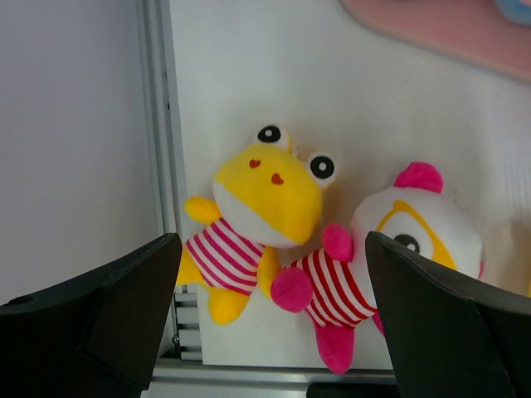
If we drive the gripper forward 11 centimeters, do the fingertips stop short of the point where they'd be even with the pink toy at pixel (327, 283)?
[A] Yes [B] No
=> [B]
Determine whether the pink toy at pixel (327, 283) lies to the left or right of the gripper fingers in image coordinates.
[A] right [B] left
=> [A]
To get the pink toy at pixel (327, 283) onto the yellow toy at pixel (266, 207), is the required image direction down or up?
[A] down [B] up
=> [B]
